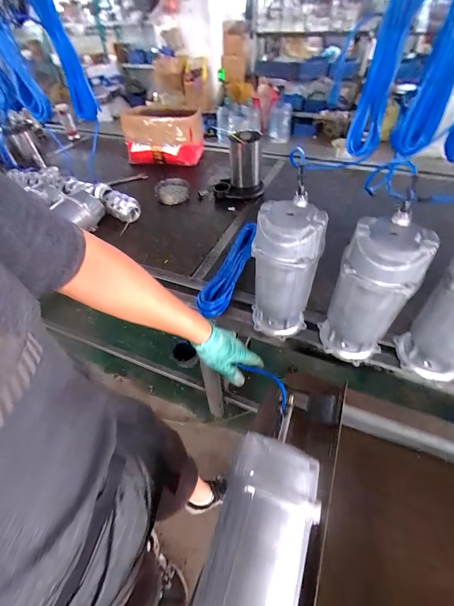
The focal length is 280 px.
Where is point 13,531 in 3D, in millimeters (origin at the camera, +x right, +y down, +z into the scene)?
(-154, 165, 203)

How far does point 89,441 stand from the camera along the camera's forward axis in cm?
28.0

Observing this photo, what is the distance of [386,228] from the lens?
48.5cm

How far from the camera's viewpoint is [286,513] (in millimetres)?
364

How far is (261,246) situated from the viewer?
0.530 m

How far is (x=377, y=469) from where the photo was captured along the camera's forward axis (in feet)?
2.184

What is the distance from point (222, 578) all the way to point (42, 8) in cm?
131.7

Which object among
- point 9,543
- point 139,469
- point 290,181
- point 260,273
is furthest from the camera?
point 290,181

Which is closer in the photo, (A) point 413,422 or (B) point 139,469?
(B) point 139,469

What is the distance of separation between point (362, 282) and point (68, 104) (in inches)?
81.95

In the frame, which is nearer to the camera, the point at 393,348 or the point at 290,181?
the point at 393,348

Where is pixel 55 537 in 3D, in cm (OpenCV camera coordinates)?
(-14.5, 19.8, 23.8)

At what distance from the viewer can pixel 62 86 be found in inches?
66.42

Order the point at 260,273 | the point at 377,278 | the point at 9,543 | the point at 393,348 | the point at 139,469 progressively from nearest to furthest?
the point at 9,543 < the point at 139,469 < the point at 377,278 < the point at 260,273 < the point at 393,348

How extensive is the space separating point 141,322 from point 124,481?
0.234 meters

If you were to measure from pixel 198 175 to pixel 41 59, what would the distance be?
4.148ft

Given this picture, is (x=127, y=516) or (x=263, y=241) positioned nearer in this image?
(x=127, y=516)

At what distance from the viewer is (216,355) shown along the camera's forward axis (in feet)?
1.732

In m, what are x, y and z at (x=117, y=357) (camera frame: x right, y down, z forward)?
(-0.570, 0.283, 1.468)

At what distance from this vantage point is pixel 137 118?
1.296m

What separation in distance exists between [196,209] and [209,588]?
3.582ft

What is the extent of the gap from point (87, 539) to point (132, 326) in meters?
1.386

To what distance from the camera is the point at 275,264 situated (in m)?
0.533
